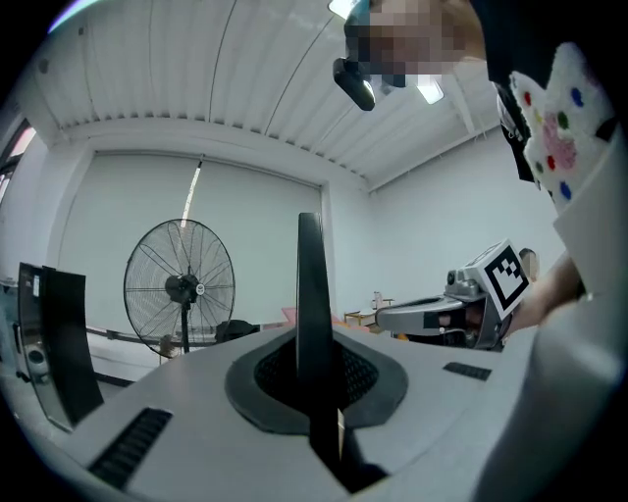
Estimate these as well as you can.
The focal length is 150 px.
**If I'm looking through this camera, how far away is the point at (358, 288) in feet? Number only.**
6.6

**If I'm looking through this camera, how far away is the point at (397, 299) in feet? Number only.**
6.8

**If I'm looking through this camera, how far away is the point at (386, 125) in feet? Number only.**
4.7

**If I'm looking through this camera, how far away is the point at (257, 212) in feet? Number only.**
5.6

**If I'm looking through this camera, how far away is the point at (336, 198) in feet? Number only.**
7.1

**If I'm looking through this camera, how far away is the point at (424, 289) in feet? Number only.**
5.8

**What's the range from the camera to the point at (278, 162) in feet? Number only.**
5.7

